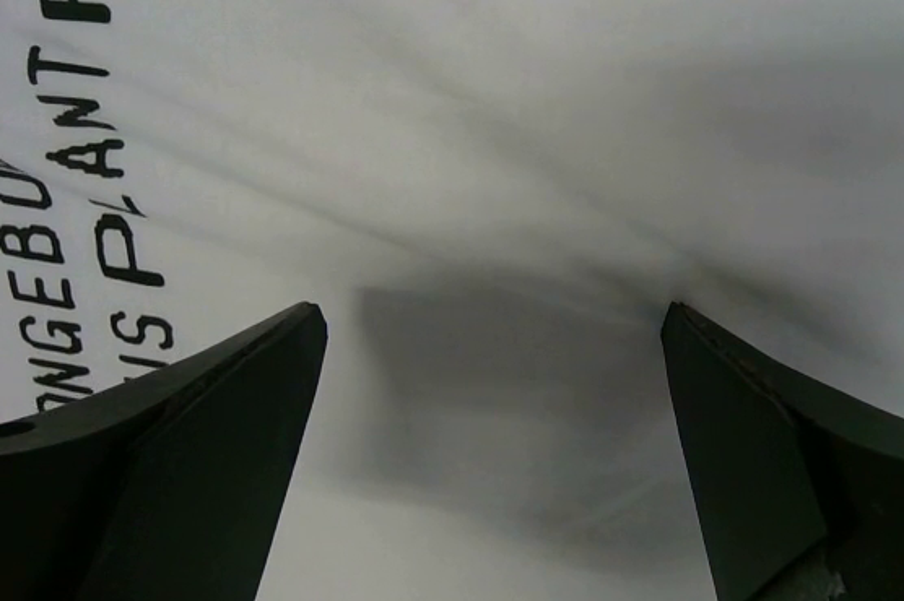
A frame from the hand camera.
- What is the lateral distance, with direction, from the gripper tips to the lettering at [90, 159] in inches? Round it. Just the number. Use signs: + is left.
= 4
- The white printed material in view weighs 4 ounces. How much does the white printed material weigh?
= 4 ounces
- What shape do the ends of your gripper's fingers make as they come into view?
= Tapered, roughly triangular wedges
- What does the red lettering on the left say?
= The lettering is black, not red; it includes the word PLANT.
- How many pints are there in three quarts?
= There are six pints in three quarts.
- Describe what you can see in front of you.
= I see a pale, whitish surface with soft grey shadows and faint creases across it. Black capital letters run sideways along the left side, partly cut off by the edge of the view. My two dark gripper fingers reach in from the lower left and lower right, with nothing held between them.
